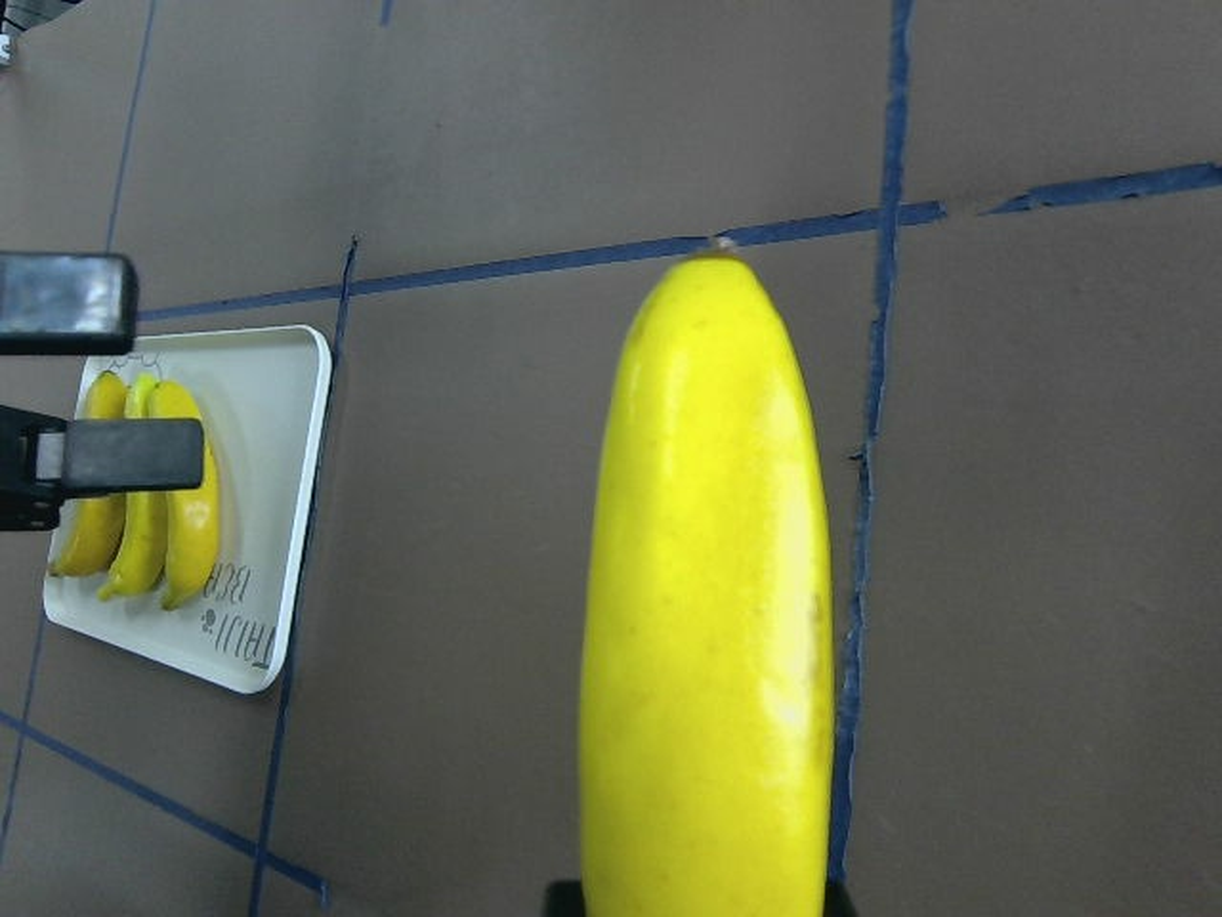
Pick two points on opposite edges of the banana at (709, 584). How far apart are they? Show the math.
True size ≈ 3.7 cm
Opposite edges: (589, 584), (829, 584)
Size in the image = 829 - 589 = 240 px
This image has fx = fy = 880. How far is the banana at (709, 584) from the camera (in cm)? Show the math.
Distance = focal length · true size / size in the image = 880 · 3.7 / 240 = 13.6 cm
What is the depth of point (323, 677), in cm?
59.3
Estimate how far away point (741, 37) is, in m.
0.471
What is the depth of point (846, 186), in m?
0.422
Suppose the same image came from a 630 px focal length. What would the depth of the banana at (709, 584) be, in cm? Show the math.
Distance = focal length · true size / size in the image = 630 · 3.7 / 240 = 9.7 cm
